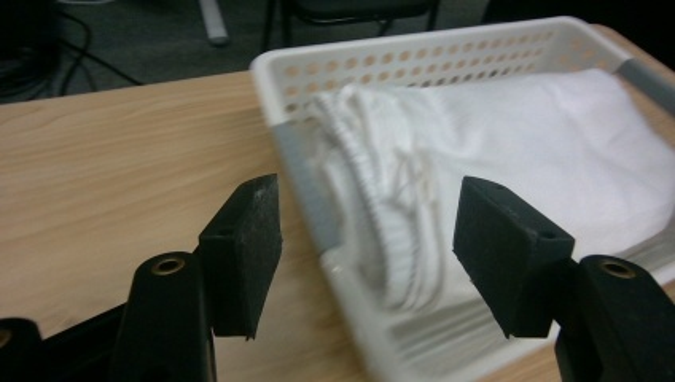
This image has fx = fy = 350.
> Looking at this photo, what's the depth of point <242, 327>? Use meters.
I'd say 0.077 m.
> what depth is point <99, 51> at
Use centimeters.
Roughly 128.3 cm.
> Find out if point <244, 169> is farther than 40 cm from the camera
Nope
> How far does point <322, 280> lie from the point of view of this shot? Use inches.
Roughly 8.8 in.
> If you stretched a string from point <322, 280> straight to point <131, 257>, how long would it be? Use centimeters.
Somewhere around 12.3 cm.
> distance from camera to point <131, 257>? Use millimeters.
Depth: 220 mm.
